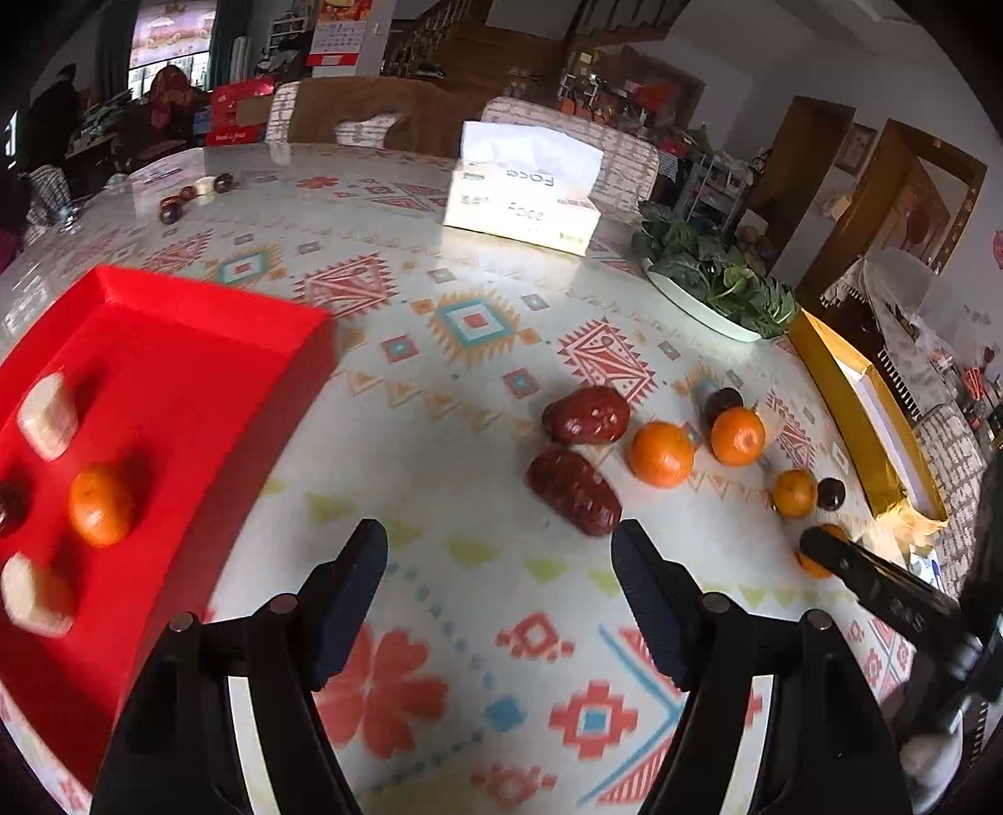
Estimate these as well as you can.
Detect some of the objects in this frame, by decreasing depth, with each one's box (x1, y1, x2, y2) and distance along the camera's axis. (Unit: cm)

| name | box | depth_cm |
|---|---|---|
| patterned chair | [481, 97, 659, 213] | 69.3 |
| white plate | [644, 261, 761, 342] | 32.6 |
| green leafy vegetable | [633, 201, 798, 339] | 32.3 |
| tissue box | [443, 162, 600, 256] | 30.6 |
| small dark round fruit | [213, 172, 234, 194] | 30.0 |
| small dark round fruit | [704, 387, 744, 429] | 22.2 |
| dark red date | [542, 386, 631, 444] | 17.6 |
| dark red date | [527, 445, 622, 537] | 15.1 |

